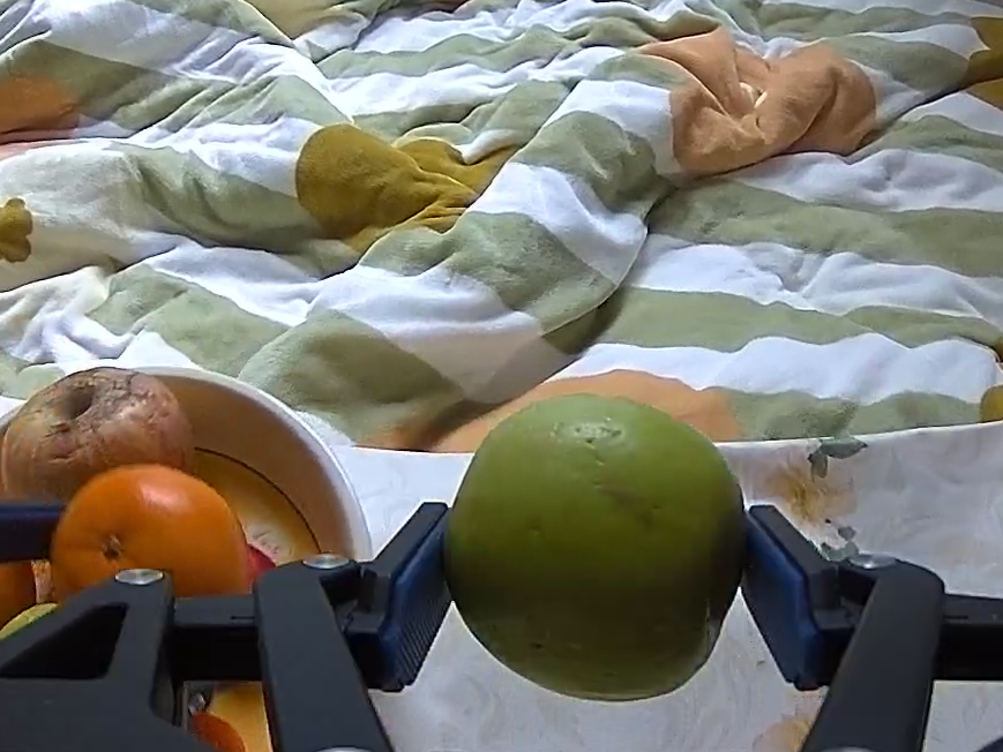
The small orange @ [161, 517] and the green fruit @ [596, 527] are 12 cm apart.
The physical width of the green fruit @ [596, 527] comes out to 4 cm.
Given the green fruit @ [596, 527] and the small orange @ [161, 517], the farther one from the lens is the small orange.
